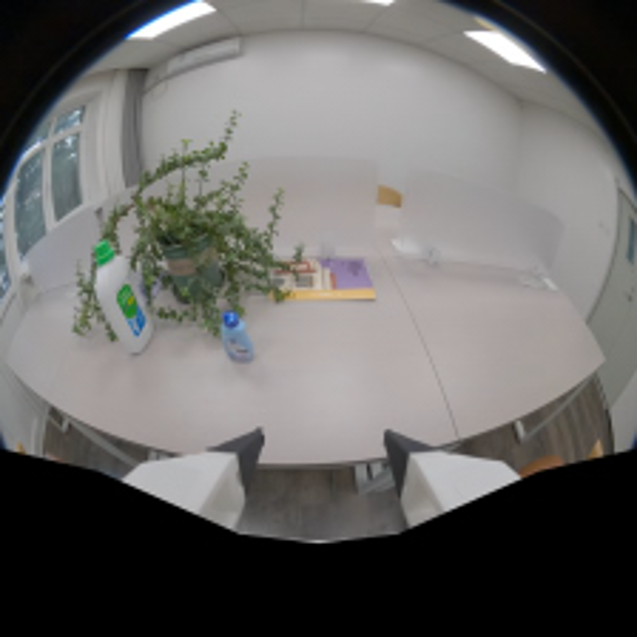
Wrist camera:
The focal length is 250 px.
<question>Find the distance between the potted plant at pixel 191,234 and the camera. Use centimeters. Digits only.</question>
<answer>45</answer>
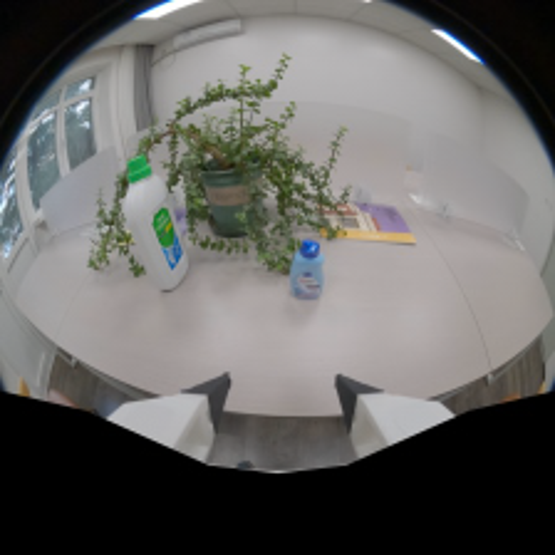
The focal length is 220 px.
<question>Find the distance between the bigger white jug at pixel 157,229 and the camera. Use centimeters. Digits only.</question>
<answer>32</answer>
